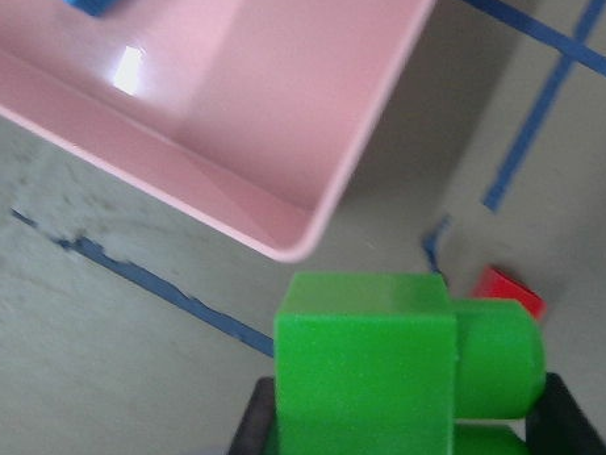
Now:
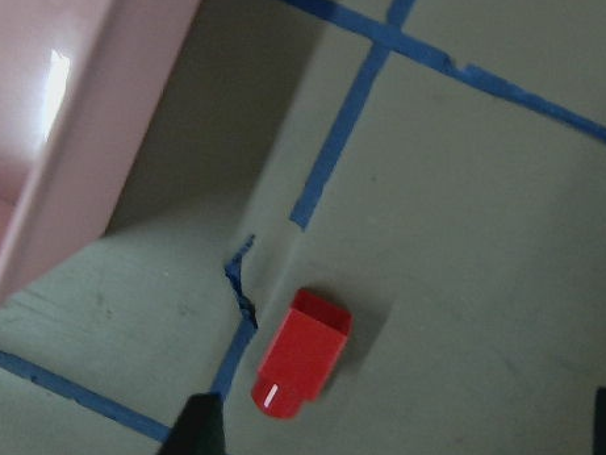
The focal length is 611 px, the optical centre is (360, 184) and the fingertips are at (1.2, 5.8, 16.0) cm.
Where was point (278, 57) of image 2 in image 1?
[480, 61]
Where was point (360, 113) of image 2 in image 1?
[547, 114]
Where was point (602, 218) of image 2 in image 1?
out of view
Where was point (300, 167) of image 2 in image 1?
[493, 158]
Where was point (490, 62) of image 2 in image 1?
out of view
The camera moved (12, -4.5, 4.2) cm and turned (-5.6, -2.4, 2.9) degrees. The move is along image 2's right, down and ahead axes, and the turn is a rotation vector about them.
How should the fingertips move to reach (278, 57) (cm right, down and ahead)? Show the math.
In image 1: (480, 61)
Lens distortion: small
Without the rotation = (480, 61) rotated by (5.6, 2.4, -2.9) degrees = (502, -11)
Shift in x = 502 - 278 = 224 px
Pixels from centre = 502 - 360 = 142 px
Depth = (focal length × move right - pixels from centre × move ahead) / shift = (611 × 12 - 142 × 4.2) / 224 = (7332 - 596.4) / 224 = 6735.6 / 224 = 30.1 cm
Right of the camera = (x - centre x) × depth / focal length = (278 - 360) × 30.1 / 611 = -4.0 cm
Down from the camera = (y - centre y) × depth / focal length = (57 - 184) × 30.1 / 611 = -6.3 cm
From the fingertips = (right, down, depth) - fingertips = (-4.0, -6.3, 30.1) - (1.2, 5.8, 16.0) = (-5.2, -12.1, 14.1) cm
Is that point where the fingertips would close? no
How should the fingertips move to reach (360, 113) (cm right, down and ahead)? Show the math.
In image 1: (547, 114)
Lens distortion: small
Without the rotation = (547, 114) rotated by (5.6, 2.4, -2.9) degrees = (573, 41)
Shift in x = 573 - 360 = 213 px
Pixels from centre = 573 - 360 = 213 px
Depth = (focal length × move right - pixels from centre × move ahead) / shift = (611 × 12 - 213 × 4.2) / 213 = (7332 - 894.6) / 213 = 6437.4 / 213 = 30.2 cm
Right of the camera = (x - centre x) × depth / focal length = (360 - 360) × 30.2 / 611 = 0.0 cm
Down from the camera = (y - centre y) × depth / focal length = (113 - 184) × 30.2 / 611 = -3.5 cm
From the fingertips = (right, down, depth) - fingertips = (0.0, -3.5, 30.2) - (1.2, 5.8, 16.0) = (-1.2, -9.3, 14.2) cm
Is that point where the fingertips would close? no
